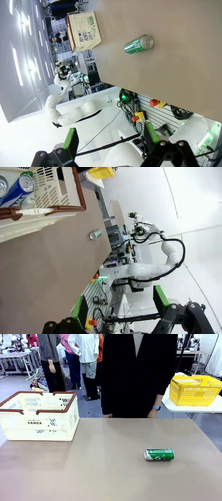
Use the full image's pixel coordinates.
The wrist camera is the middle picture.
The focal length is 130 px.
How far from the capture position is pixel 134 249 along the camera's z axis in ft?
10.162

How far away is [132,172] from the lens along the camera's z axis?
3.874 m

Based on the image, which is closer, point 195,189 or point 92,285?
point 92,285

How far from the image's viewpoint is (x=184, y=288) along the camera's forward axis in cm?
305.5

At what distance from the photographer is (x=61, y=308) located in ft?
1.403

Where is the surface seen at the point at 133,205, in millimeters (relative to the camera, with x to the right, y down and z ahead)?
(807, -1692, 4301)

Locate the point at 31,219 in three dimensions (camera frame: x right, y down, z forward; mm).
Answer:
(-145, -59, 191)

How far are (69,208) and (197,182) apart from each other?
485.0 centimetres

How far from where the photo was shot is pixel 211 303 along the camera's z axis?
6.682ft

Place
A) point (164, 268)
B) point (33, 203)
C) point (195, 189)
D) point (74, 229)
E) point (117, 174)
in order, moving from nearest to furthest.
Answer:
point (33, 203) < point (74, 229) < point (164, 268) < point (195, 189) < point (117, 174)

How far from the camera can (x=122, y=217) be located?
3.343 meters

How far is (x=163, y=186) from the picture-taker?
3693mm

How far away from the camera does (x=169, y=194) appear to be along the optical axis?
12.211 feet

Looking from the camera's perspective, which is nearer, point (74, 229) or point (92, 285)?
point (74, 229)

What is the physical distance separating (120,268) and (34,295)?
2.667ft

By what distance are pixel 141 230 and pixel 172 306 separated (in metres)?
1.099

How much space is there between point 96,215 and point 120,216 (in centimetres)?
238.2
